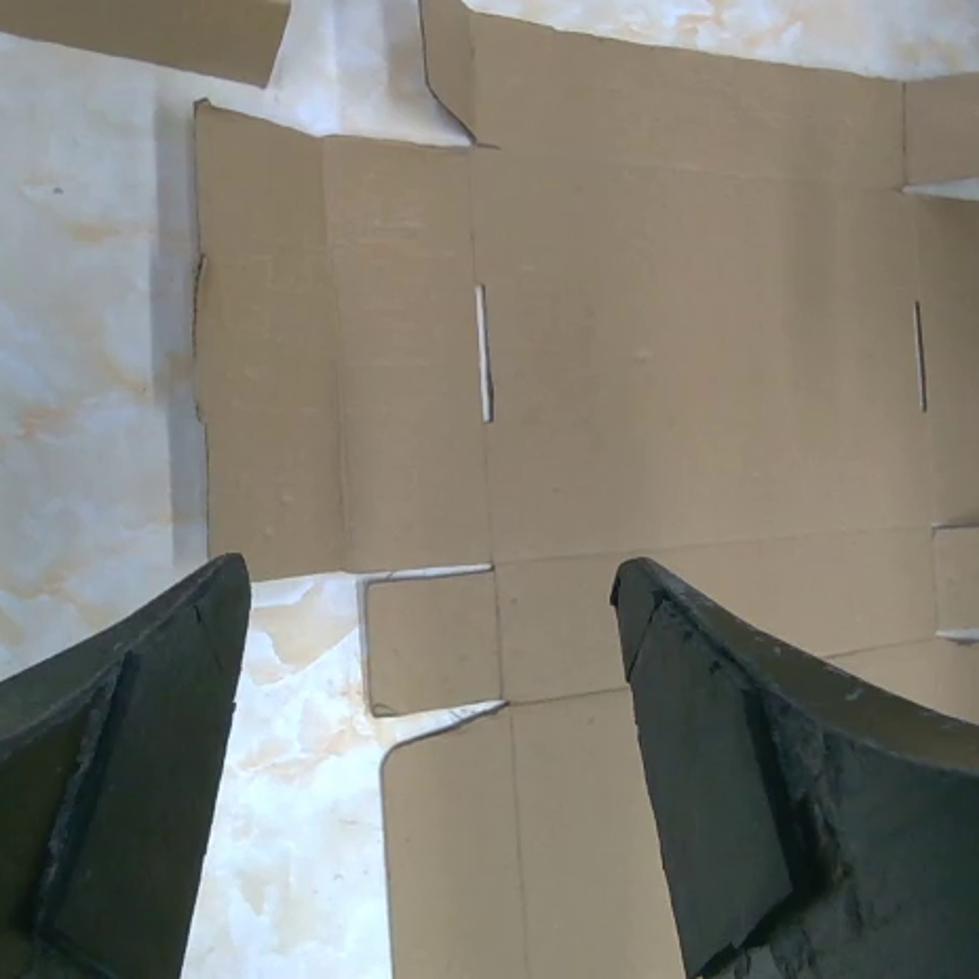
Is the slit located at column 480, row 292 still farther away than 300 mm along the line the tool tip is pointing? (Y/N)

N

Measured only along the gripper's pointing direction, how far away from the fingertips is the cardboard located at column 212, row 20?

Looks like 219 mm.

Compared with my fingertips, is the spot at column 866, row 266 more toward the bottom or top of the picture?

The spot at column 866, row 266 is nearer the top of the picture than the fingertips.

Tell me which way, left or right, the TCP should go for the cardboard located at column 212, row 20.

Easy: left.

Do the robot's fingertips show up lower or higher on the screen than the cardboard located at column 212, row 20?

In the photo, the robot's fingertips appear lower than the cardboard located at column 212, row 20.

